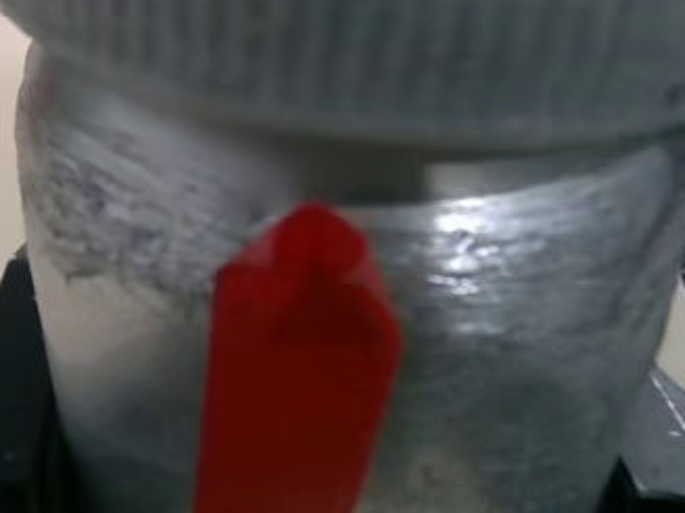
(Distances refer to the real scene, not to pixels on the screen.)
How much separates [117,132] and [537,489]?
1.52 inches

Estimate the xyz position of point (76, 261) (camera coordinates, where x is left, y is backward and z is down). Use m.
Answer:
(0.018, -0.055, 0.000)

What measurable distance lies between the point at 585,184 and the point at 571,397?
0.015 meters

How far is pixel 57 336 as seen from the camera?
0.058 m

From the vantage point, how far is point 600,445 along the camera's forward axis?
63 millimetres

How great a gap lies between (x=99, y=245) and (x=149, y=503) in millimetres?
19

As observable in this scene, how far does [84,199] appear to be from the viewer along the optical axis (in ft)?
0.180

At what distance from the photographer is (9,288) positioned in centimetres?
7.3

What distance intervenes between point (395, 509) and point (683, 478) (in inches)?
0.89

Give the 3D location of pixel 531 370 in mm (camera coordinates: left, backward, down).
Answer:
(-13, -59, 8)

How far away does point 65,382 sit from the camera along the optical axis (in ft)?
0.193

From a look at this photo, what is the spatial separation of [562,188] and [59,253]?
0.035 metres

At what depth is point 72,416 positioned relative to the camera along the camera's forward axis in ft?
0.198

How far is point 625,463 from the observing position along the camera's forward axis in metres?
0.066

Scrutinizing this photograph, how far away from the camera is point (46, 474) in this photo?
0.197ft

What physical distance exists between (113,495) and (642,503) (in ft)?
0.127

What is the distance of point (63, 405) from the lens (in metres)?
0.061

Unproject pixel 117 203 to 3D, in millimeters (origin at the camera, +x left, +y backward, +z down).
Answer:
(15, -54, -4)
